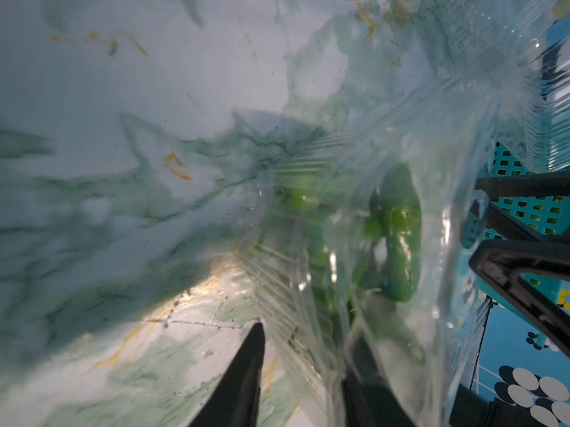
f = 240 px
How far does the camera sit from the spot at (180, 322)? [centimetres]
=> about 11.5 cm
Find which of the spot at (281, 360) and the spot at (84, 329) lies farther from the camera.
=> the spot at (281, 360)
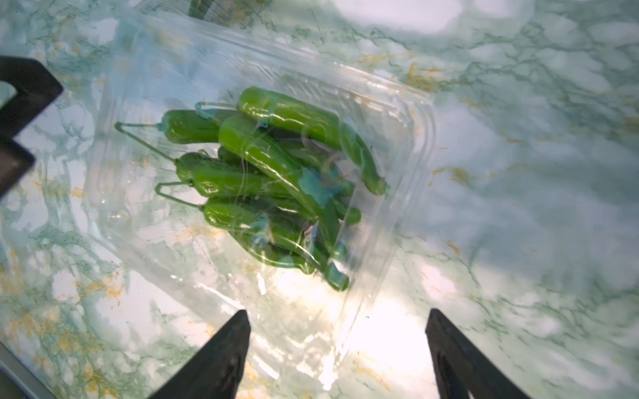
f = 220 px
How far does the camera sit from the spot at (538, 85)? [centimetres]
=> about 12.5 cm
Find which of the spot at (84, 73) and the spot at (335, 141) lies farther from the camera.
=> the spot at (84, 73)
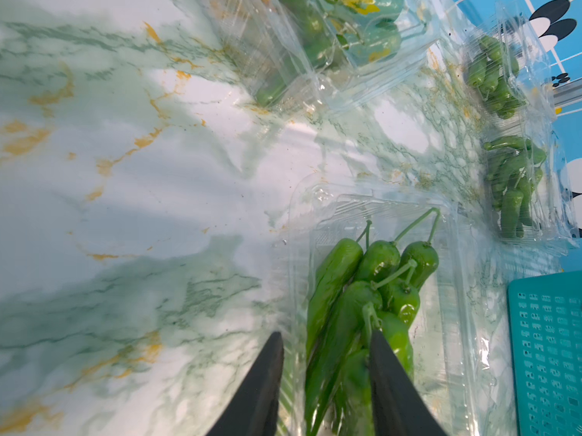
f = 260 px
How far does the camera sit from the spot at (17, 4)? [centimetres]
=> about 11.3 cm
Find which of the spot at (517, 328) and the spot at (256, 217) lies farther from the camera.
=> the spot at (517, 328)
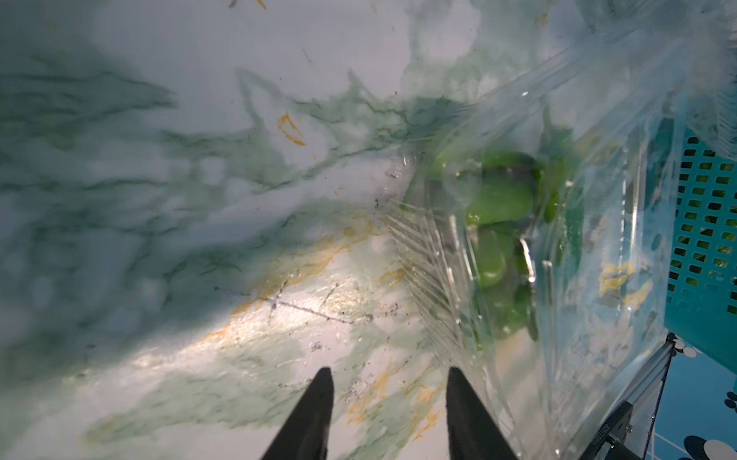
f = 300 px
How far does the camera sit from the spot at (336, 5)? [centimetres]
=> about 10.8 cm
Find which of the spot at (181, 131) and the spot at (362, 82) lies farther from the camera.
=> the spot at (362, 82)
